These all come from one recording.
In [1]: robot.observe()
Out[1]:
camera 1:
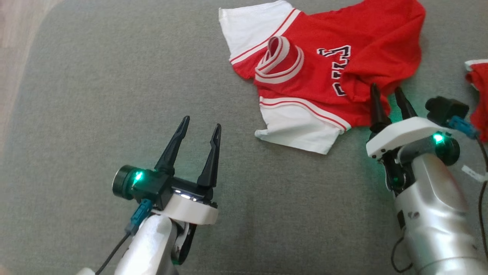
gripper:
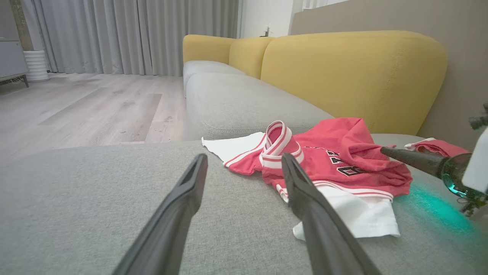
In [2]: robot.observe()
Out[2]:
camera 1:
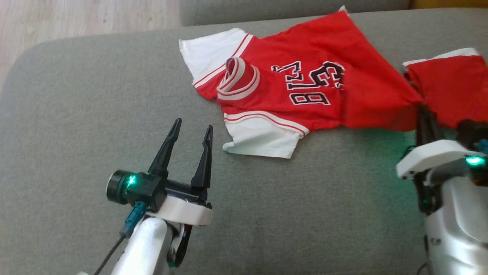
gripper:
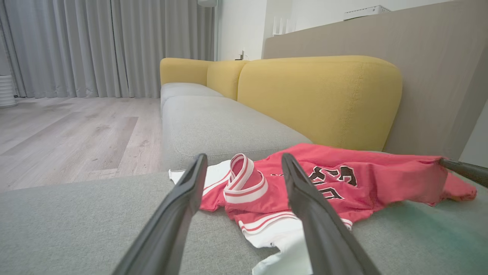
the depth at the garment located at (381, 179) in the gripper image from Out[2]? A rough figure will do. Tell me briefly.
11 inches, roughly.

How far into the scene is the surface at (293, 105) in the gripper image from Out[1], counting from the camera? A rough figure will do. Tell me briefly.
30 inches from the camera.

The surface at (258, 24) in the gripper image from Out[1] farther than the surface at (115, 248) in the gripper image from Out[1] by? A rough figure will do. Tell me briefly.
By about 87 inches.

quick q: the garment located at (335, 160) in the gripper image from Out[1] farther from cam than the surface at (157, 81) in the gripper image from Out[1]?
No

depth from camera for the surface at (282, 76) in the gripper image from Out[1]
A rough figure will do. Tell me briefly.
About 49 inches.

